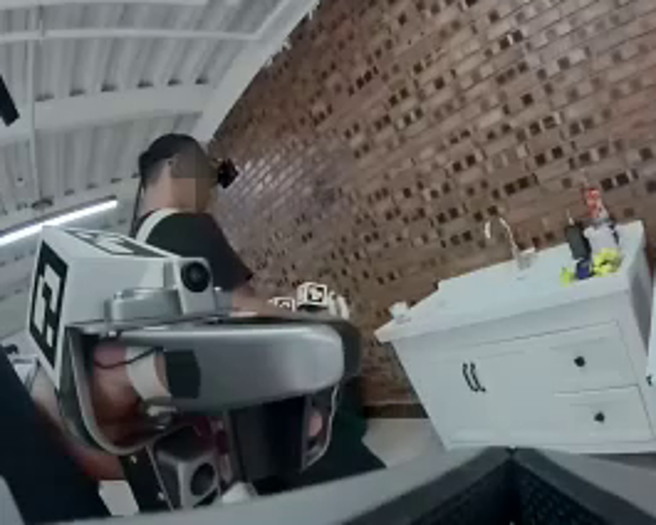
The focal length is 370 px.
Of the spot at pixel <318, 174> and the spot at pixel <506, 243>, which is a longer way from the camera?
The spot at pixel <318, 174>

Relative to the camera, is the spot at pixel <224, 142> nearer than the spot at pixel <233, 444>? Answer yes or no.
No

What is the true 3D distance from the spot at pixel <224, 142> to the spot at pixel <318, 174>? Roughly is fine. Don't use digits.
Four feet

